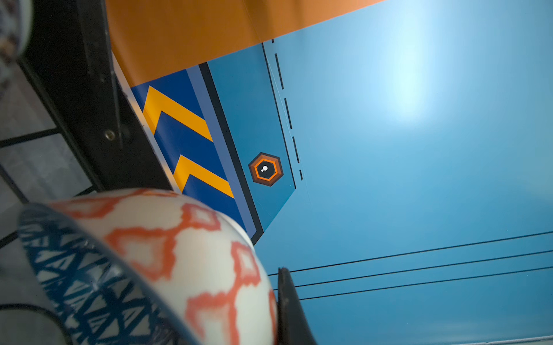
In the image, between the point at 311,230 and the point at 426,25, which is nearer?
the point at 426,25

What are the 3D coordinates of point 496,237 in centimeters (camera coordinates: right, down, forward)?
(32.3, 8.9, 30.2)

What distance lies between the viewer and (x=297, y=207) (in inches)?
11.32

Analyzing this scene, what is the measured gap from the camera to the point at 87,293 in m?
0.097

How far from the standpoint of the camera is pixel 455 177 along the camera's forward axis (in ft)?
0.863

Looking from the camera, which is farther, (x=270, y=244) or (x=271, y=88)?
(x=270, y=244)

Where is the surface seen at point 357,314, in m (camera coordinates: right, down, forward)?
(0.153, 0.253, 0.385)

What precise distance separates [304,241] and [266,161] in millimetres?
140

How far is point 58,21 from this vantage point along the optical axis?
0.285 feet

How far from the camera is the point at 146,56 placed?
0.206 meters

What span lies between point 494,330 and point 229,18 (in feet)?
2.157

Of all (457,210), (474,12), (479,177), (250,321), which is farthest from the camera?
(457,210)

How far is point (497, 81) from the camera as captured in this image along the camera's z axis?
0.708 ft

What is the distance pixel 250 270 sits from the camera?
6.6 centimetres

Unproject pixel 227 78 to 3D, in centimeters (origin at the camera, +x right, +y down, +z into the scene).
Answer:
(-5.6, -10.0, 21.6)

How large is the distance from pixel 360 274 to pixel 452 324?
22.3 centimetres

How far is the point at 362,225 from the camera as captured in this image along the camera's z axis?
0.980 ft

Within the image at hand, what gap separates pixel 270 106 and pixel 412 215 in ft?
0.811

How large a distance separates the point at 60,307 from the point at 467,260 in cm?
47.0

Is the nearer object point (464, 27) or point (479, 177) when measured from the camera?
point (464, 27)

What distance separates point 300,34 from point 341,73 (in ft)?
0.190

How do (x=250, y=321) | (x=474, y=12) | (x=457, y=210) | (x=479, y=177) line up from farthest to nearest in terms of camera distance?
(x=457, y=210) > (x=479, y=177) > (x=474, y=12) > (x=250, y=321)

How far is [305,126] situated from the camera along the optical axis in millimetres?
238
